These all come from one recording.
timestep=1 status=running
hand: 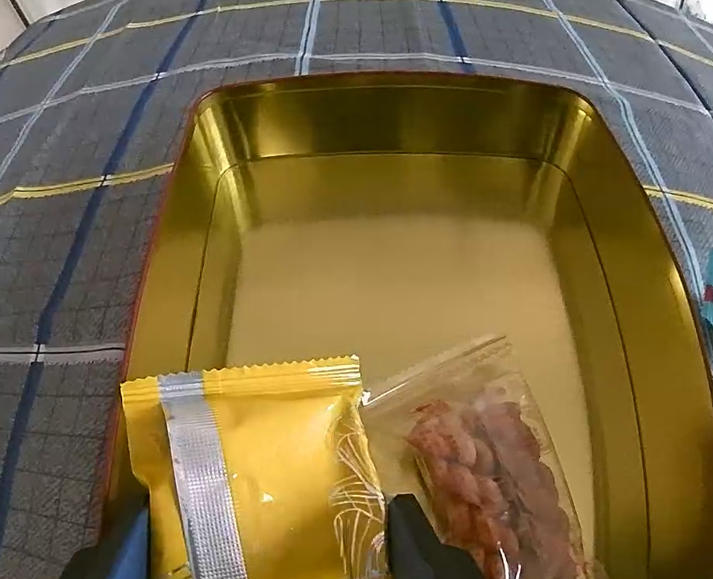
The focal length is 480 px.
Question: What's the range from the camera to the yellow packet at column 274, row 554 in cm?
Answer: 9.1 cm

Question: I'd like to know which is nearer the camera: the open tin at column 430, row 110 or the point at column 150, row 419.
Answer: the point at column 150, row 419

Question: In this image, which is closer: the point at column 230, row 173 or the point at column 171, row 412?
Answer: the point at column 171, row 412

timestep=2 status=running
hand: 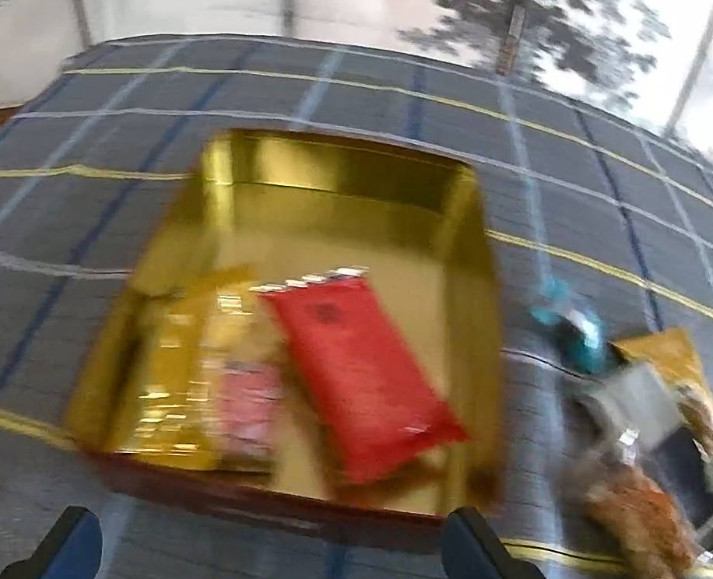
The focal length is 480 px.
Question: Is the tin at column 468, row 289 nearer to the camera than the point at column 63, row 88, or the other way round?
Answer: the tin at column 468, row 289

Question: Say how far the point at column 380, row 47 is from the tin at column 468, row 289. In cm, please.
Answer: 91.1 cm

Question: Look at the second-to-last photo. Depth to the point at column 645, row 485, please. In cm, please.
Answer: 14.4 cm

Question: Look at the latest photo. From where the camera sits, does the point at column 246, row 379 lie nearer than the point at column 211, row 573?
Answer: no

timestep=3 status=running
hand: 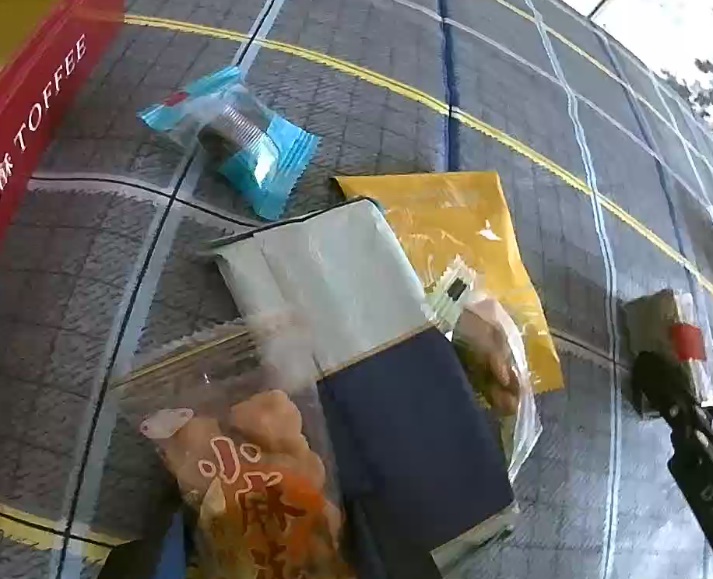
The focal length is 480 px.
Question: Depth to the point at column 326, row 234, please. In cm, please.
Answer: 14.4 cm

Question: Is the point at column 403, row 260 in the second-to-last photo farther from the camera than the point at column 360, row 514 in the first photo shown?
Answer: yes

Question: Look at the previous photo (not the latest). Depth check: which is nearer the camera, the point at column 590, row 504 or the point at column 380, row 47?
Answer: the point at column 590, row 504

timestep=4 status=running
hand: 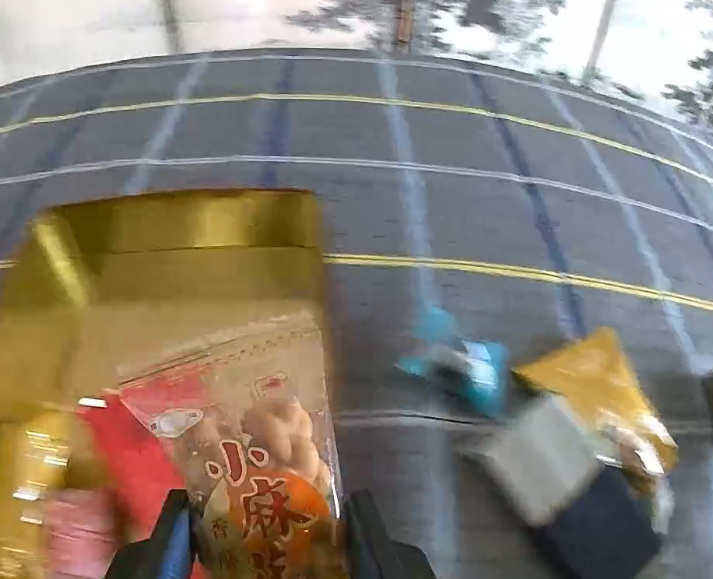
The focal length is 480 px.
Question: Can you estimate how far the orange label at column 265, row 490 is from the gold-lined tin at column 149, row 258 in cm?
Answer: 23.0 cm

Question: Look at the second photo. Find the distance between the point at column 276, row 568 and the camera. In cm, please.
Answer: 17.6 cm

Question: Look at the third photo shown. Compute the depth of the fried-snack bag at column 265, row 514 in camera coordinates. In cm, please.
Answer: 9.9 cm

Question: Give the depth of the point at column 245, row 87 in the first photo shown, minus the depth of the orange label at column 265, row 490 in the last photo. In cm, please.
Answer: 9.5 cm

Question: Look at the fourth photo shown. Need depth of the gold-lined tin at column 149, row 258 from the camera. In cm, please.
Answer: 28.7 cm

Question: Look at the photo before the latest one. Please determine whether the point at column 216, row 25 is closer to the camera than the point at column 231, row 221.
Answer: no

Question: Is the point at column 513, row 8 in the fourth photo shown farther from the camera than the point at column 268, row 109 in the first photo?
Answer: yes

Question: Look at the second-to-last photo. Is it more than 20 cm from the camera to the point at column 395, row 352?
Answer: no

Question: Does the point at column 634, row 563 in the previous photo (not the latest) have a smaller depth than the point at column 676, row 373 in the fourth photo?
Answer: yes

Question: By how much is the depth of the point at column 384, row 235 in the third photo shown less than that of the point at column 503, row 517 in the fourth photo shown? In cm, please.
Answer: 5.8 cm

